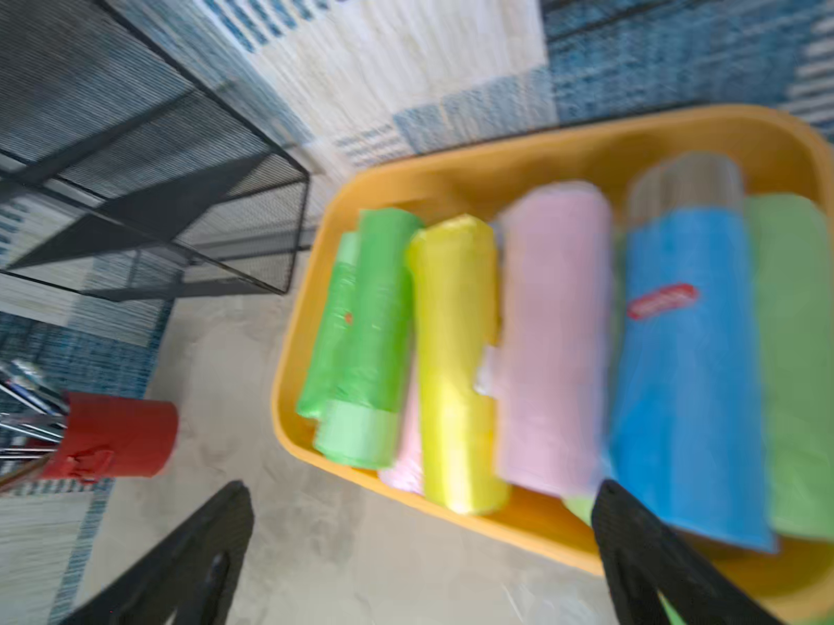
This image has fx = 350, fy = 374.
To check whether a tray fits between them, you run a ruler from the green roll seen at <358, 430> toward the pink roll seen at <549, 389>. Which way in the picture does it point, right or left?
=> Right
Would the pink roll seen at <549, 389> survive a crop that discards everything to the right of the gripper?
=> No
